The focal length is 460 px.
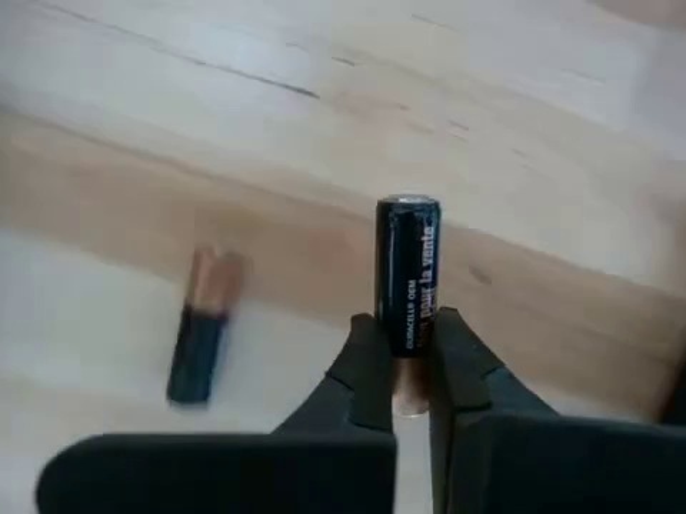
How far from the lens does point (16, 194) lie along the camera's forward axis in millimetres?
132

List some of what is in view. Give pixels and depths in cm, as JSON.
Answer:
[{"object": "dark battery", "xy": [406, 279], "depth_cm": 9.3}]

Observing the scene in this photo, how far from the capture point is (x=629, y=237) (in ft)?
0.493

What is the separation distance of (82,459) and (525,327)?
14.4 cm

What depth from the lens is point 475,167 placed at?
143 millimetres

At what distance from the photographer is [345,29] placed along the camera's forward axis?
0.434 ft

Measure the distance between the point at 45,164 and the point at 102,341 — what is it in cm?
5.5

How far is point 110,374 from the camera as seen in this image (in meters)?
0.145

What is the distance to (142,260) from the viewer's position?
0.456ft

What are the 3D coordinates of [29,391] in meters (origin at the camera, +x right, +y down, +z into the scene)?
(-0.099, 0.043, 0.143)

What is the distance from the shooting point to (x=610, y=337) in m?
0.156

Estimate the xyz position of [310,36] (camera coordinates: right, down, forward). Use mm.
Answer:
(-9, -63, 132)

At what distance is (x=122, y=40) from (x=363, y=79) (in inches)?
2.68

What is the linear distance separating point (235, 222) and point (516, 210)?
87mm

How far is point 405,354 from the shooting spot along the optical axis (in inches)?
3.28
